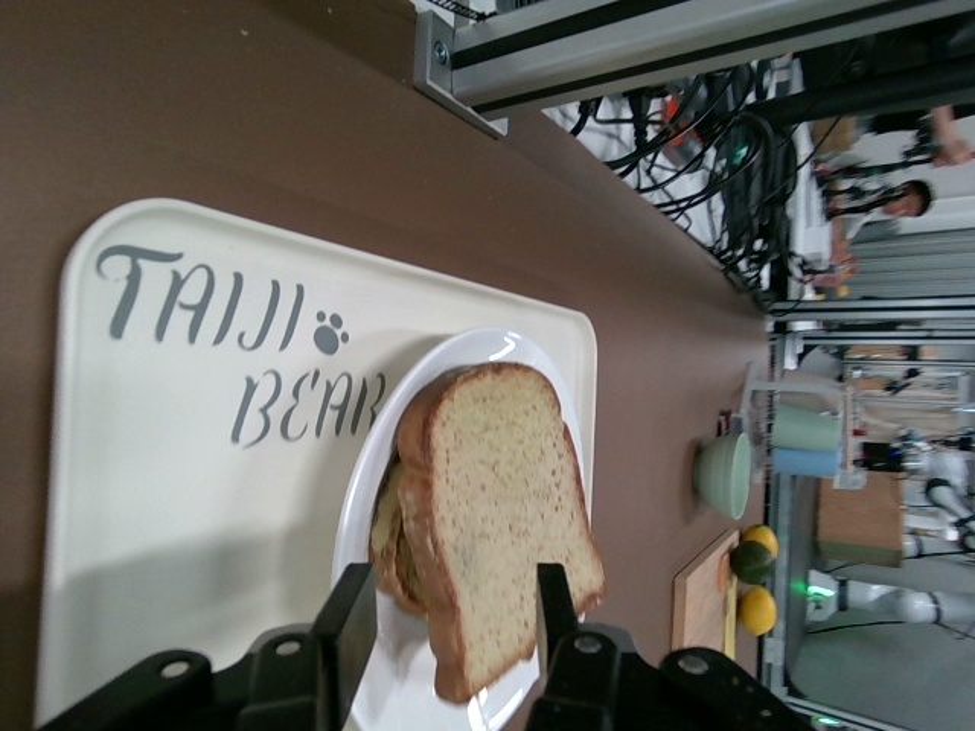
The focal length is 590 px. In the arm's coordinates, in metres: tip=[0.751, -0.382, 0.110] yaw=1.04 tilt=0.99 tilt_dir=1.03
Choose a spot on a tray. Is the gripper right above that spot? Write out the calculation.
Tray: at (235, 351)
Where the gripper would land: (231, 525)
Offset right in the picture ≈ 0.007 m
Offset up in the picture ≈ 0.065 m
Picture right, in the arm's axes = (cos(yaw), sin(yaw)) = (cos(1.04), sin(1.04)) = (0.506, 0.862)
Picture up, in the arm's axes = (-sin(yaw), cos(yaw)) = (-0.862, 0.506)
Move = offset right * picture right + offset up * picture up = 0.007 * (0.506, 0.862) + 0.065 * (-0.862, 0.506) = (-0.052, 0.039) m
New position = tip + move = (0.751, -0.382) + (-0.052, 0.039) = (0.699, -0.343) m
Length of the move = sqrt((-0.052)^2 + 0.039^2) = 0.065 m
Lined up (within 0.02 m)? 0.065 >= 0.02, so no
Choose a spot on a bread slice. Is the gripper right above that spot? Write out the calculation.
Bread slice: at (492, 503)
Where the gripper would land: (231, 525)
Offset right in the picture ≈ 0.097 m
Offset up in the picture ≈ -0.009 m (as if seen from straight overhead; perspective puts the point's pixel above the landing spot)
Picture right, in the arm's axes = (cos(yaw), sin(yaw)) = (cos(1.04), sin(1.04)) = (0.506, 0.862)
Picture up, in the arm's axes = (-sin(yaw), cos(yaw)) = (-0.862, 0.506)
Move = offset right * picture right + offset up * picture up = 0.097 * (0.506, 0.862) + (-0.009) * (-0.862, 0.506) = (0.057, 0.079) m
New position = tip + move = (0.751, -0.382) + (0.057, 0.079) = (0.808, -0.303) m
Length of the move = sqrt(0.057^2 + 0.079^2) = 0.097 m
Lined up (within 0.02 m)? 0.097 >= 0.02, so no
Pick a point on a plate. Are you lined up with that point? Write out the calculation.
Plate: at (398, 699)
Where the gripper would land: (231, 525)
Offset right in the picture ≈ 0.085 m
Offset up in the picture ≈ -0.121 m
Picture right, in the arm's axes = (cos(yaw), sin(yaw)) = (cos(1.04), sin(1.04)) = (0.506, 0.862)
Picture up, in the arm's axes = (-sin(yaw), cos(yaw)) = (-0.862, 0.506)
Move = offset right * picture right + offset up * picture up = 0.085 * (0.506, 0.862) + (-0.121) * (-0.862, 0.506) = (0.147, 0.012) m
New position = tip + move = (0.751, -0.382) + (0.147, 0.012) = (0.898, -0.370) m
Length of the move = sqrt(0.147^2 + 0.012^2) = 0.147 m
Lined up (within 0.02 m)? 0.147 >= 0.02, so no
